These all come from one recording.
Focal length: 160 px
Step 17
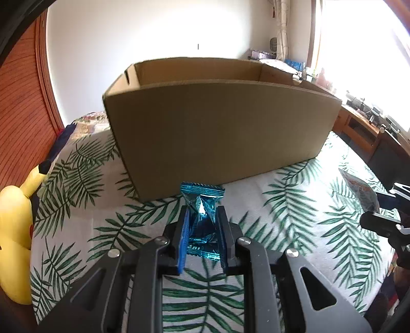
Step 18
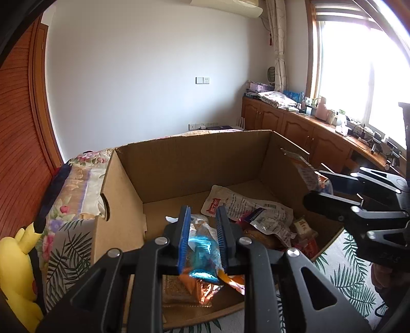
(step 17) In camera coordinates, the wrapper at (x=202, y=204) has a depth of 0.117 m.
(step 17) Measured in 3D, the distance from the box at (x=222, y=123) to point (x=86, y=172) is 0.210 m.
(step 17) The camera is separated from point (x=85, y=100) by 1.372 m.
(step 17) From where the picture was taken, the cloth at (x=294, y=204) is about 0.169 m away.
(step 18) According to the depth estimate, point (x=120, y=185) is 0.197 m from the camera.
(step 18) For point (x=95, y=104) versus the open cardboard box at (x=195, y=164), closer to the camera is the open cardboard box at (x=195, y=164).
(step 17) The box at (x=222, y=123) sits 0.121 m from the camera.
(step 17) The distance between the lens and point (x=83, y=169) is 0.196 m.
